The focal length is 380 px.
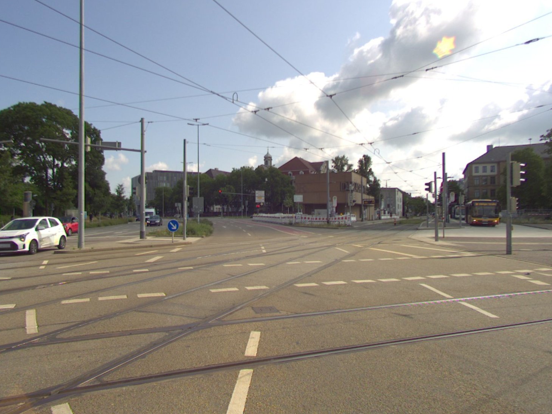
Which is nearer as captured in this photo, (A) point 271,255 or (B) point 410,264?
(B) point 410,264

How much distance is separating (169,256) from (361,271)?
691 centimetres

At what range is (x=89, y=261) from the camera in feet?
37.4

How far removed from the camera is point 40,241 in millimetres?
12864

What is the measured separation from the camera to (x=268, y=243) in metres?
21.1

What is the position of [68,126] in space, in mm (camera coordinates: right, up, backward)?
(-34368, 13038, -58960)

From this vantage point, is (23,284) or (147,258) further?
(147,258)

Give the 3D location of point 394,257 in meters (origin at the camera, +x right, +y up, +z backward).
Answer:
(4.23, -1.76, -14.08)

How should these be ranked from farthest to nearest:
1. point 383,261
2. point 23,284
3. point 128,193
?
point 128,193
point 383,261
point 23,284

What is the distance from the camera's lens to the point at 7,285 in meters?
7.23

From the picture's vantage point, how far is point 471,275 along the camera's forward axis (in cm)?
987

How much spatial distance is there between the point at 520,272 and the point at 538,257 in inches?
193

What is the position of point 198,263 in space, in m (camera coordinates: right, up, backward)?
(-2.42, -1.71, -11.55)

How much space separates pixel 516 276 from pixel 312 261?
17.5 feet

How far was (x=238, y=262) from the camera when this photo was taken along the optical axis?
11.9 meters

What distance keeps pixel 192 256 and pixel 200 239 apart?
1093 centimetres

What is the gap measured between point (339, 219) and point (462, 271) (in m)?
39.1

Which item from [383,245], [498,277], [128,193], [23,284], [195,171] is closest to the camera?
[23,284]

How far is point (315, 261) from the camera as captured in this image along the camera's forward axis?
12488 mm

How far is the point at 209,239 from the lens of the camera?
80.1 feet

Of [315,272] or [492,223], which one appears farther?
[492,223]

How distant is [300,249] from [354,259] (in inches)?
170

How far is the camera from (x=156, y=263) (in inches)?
444
